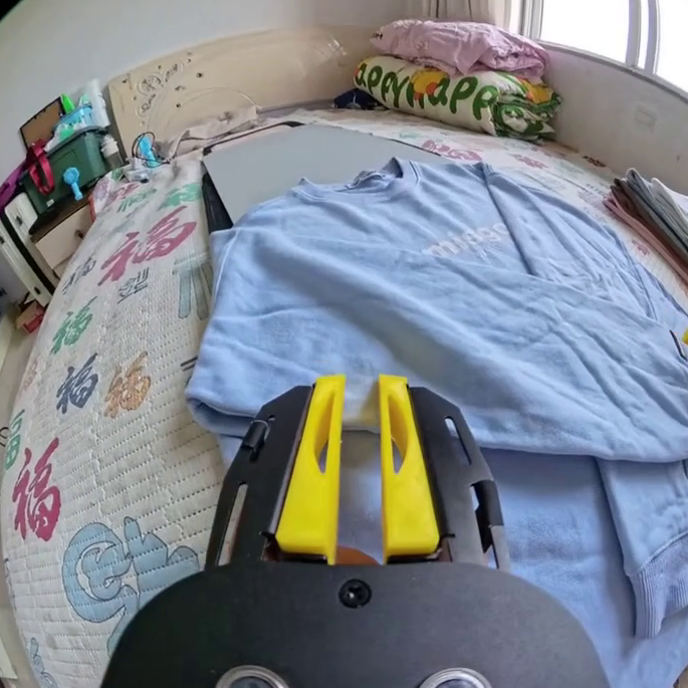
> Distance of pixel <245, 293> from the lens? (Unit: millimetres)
Estimated at 320 mm.
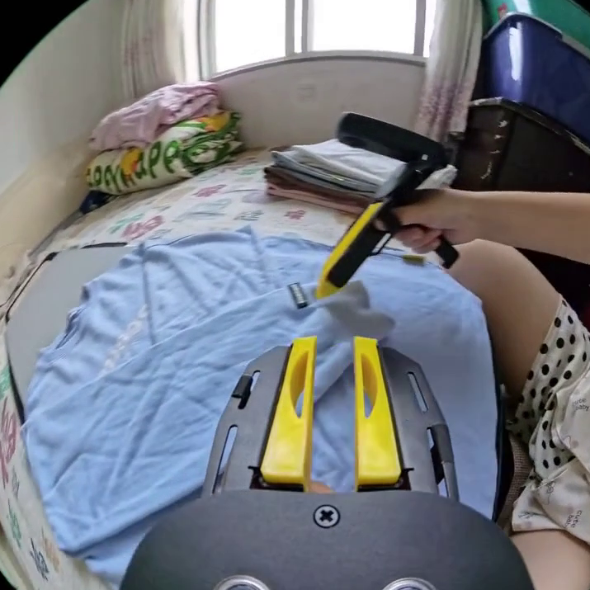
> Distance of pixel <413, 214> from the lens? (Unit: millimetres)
Estimated at 219 mm.
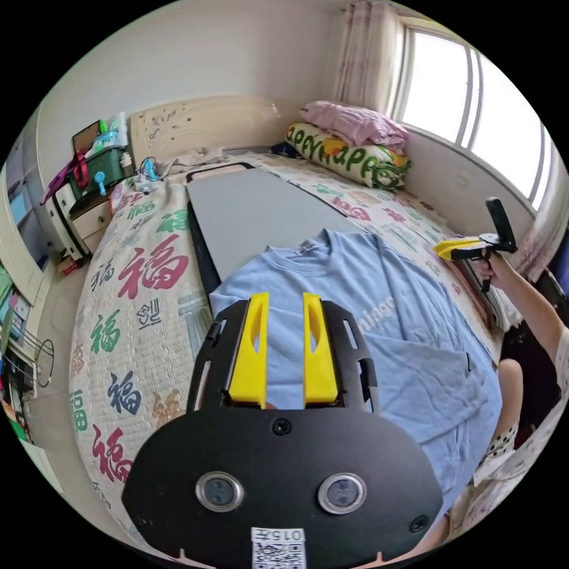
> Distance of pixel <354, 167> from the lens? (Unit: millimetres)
Estimated at 1121 mm.
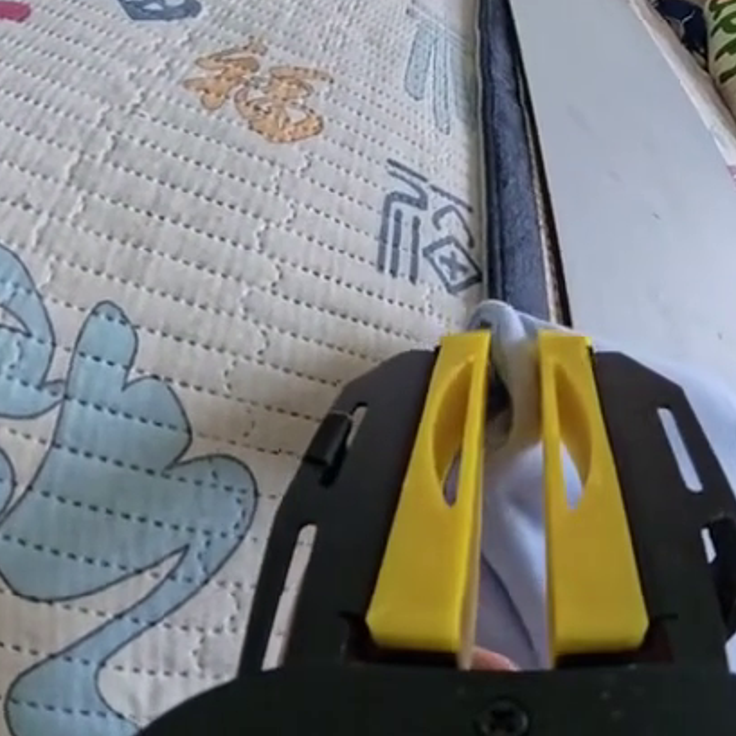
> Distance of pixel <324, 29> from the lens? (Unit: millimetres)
Estimated at 313 mm.
